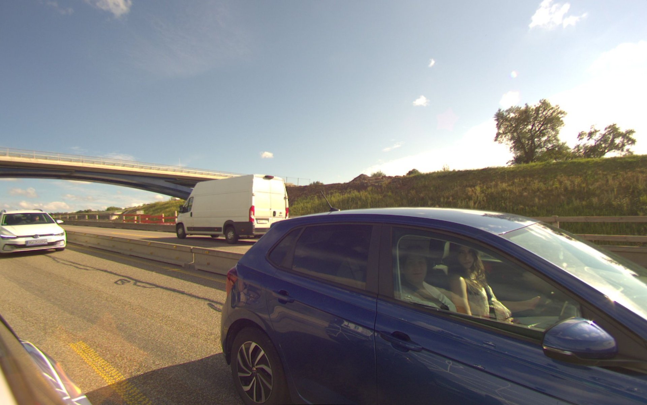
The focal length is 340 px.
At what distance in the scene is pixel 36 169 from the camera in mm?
43845

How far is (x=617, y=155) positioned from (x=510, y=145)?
2274cm

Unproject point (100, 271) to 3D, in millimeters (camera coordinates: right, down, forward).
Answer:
(-5305, 1653, 8168)

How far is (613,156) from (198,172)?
196ft

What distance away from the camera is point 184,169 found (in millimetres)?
57740

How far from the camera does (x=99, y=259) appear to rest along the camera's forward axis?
992cm

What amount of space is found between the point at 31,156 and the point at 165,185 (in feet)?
60.0

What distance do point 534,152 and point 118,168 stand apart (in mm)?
67566

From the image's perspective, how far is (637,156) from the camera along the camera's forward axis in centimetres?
3832

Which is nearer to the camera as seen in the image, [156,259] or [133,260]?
[156,259]

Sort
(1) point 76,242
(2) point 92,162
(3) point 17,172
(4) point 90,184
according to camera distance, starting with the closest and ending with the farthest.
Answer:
(1) point 76,242 → (3) point 17,172 → (2) point 92,162 → (4) point 90,184

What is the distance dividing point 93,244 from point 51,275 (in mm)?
5828

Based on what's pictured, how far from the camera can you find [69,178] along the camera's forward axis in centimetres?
5060

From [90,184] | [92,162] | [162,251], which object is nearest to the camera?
[162,251]

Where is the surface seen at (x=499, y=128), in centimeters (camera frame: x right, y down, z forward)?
(3425, -1338, 6373)

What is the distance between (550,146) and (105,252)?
70.4m

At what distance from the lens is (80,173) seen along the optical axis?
47.8m

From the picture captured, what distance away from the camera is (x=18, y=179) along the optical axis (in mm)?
47750

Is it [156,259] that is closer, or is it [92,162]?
[156,259]

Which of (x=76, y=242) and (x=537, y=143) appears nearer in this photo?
(x=76, y=242)

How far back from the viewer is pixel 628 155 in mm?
38888

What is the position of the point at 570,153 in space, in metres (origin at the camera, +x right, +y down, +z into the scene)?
(36.86, -6.82, 49.15)

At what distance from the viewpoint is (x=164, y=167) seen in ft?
181
